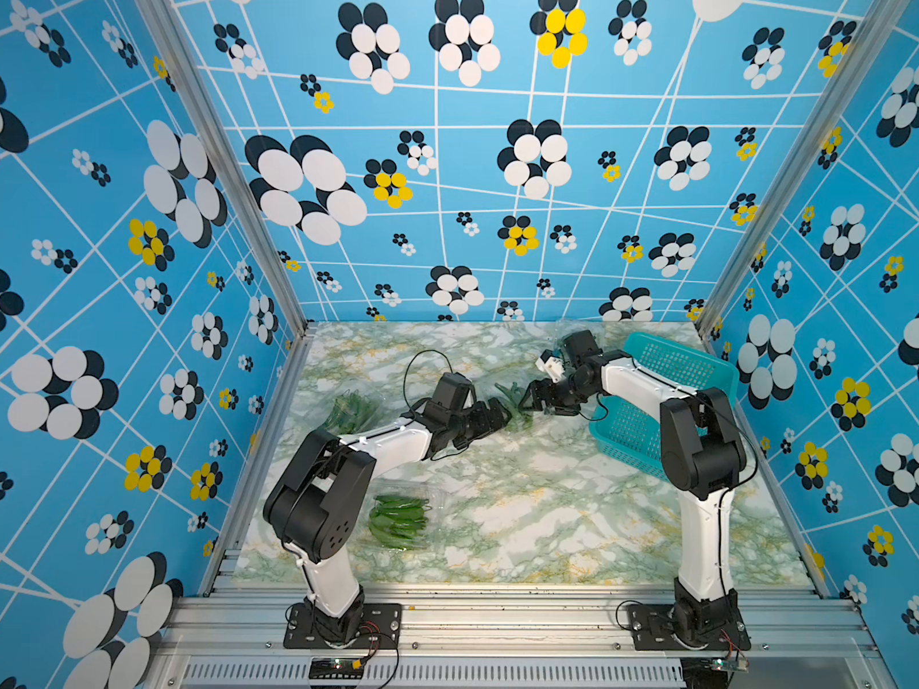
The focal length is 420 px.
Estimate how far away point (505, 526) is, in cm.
86.9
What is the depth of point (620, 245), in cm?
107.6
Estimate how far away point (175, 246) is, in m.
0.757
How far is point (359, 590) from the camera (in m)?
0.665
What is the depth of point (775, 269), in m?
0.982
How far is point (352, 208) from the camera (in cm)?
98.6
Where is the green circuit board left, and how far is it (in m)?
(319, 666), 0.732 m
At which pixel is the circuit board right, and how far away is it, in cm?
(698, 671), 71.3 cm
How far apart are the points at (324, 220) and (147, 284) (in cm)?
41.3
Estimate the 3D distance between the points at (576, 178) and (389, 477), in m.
0.785
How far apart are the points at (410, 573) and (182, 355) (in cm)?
58.9
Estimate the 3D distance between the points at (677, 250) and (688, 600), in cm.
79.9
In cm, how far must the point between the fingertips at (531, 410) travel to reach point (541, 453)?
10.1
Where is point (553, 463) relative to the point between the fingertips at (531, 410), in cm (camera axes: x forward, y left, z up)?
-3.2, -4.5, -11.7
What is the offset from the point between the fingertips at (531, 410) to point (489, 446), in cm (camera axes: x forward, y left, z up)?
-0.5, 10.0, -8.4
